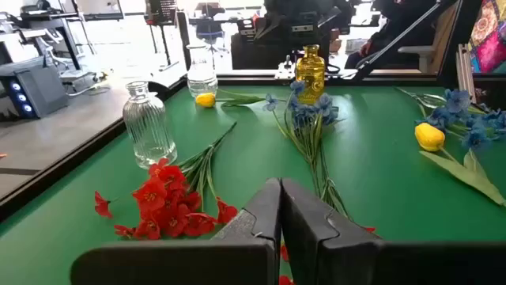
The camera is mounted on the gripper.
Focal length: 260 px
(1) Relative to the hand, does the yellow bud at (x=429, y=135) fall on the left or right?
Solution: right
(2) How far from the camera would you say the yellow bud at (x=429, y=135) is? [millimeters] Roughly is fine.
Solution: 387
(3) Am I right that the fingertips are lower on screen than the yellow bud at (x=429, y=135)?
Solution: yes
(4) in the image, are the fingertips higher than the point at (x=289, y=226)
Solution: yes
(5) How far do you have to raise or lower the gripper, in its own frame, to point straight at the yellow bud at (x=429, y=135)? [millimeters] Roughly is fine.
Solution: 64 down
